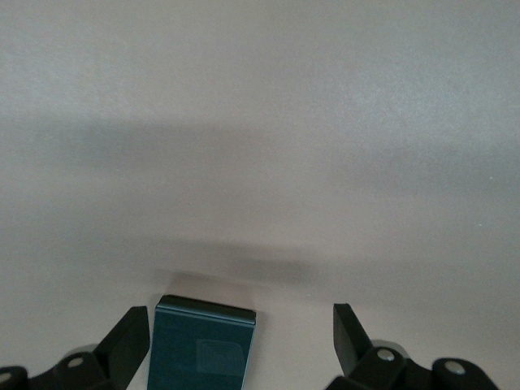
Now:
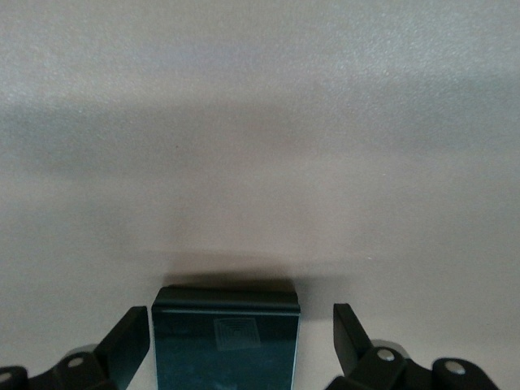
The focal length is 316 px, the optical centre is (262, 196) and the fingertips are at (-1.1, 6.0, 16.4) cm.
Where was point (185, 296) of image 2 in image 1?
[183, 303]
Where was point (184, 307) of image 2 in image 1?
[181, 311]
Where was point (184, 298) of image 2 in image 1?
[182, 305]
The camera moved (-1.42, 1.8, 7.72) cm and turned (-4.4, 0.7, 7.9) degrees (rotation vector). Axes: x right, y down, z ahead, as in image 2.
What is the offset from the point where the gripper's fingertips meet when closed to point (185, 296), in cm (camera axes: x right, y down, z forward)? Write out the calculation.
Match in image 1: (183, 303)
Lens distortion: small
Corrected for the turn = (183, 303) rotated by (4.4, -0.7, -7.9) degrees = (194, 287)
Parallax in x = 194 - 185 = 9 px, too small to triangulate
Depth by eye ≈ 15.2 cm
Right of the camera = (x - centre x) × depth / focal length = (185 - 262) × 15.2 / 316 = -3.7 cm
Down from the camera = (y - centre y) × depth / focal length = (296 - 196) × 15.2 / 316 = 4.8 cm
Offset = (right, down, depth) - fingertips = (-3.7, 4.8, 15.2) - (-1.1, 6.0, 16.4) = (-2.6, -1.2, -1.2) cm
Between the fingers? maybe
